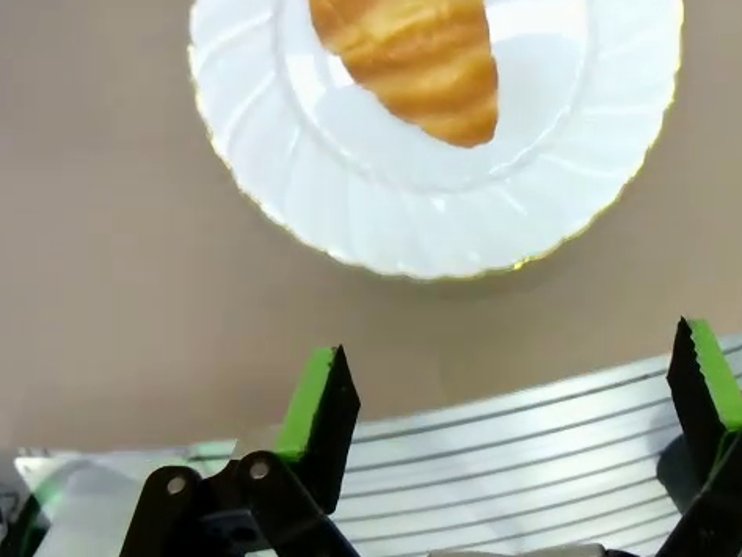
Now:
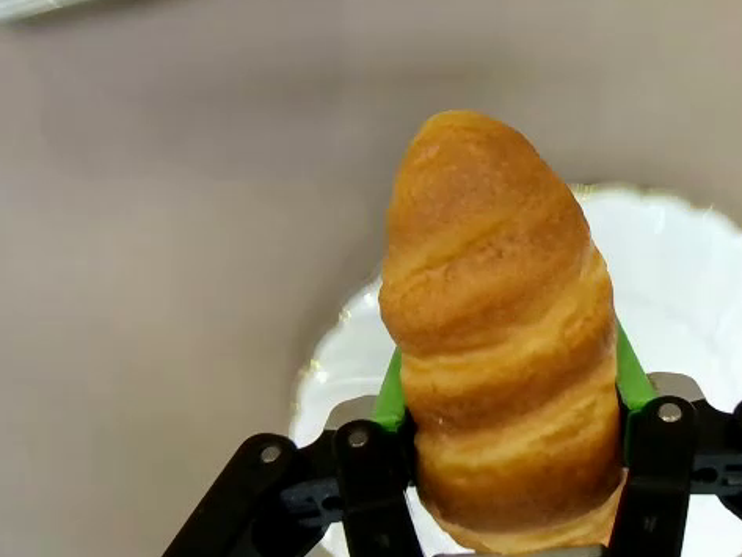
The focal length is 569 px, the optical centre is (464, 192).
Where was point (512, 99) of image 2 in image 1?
out of view
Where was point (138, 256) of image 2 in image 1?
out of view
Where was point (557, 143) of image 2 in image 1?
out of view
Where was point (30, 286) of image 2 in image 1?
[6, 16]
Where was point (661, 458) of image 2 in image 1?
on the gripper
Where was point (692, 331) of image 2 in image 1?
out of view
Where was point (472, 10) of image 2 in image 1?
out of view
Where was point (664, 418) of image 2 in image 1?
on the gripper
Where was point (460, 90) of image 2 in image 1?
out of view
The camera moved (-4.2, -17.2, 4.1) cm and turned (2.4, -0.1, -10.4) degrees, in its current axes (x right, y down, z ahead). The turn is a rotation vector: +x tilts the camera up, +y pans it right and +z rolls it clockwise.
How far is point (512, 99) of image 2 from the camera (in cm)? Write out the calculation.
Match in image 1: out of view, so can't triangulate
Estimated depth ≈ 19.0 cm
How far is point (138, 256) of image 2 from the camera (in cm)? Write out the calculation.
Match in image 1: out of view, so can't triangulate
Estimated depth ≈ 19.4 cm
